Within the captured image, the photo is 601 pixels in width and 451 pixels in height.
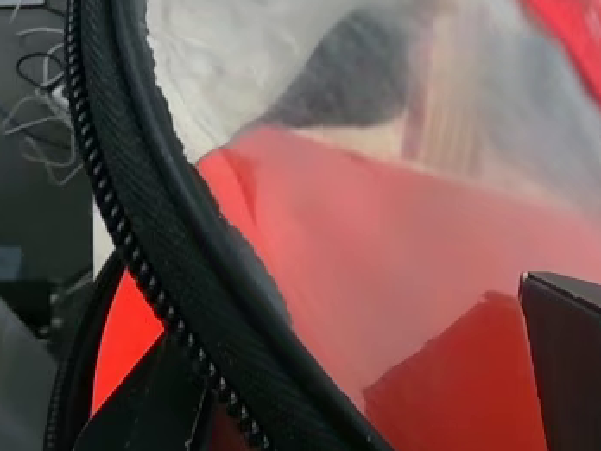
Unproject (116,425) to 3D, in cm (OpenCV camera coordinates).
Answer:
(-1.8, 1.9, 6.6)

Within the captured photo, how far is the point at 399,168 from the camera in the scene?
163 mm

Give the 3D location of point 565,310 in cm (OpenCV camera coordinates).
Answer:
(3.3, 1.0, 8.4)

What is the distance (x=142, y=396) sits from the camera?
2.69 inches

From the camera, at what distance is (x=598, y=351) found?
74 millimetres

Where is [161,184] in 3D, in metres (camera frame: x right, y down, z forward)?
(-0.014, -0.004, 0.071)

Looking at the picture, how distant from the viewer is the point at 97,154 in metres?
0.073

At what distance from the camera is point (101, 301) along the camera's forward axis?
118 millimetres

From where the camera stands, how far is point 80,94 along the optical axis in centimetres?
7.6

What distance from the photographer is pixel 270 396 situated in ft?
0.225

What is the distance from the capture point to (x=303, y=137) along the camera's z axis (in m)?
0.162

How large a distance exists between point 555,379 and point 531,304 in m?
0.012

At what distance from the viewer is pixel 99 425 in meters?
0.066
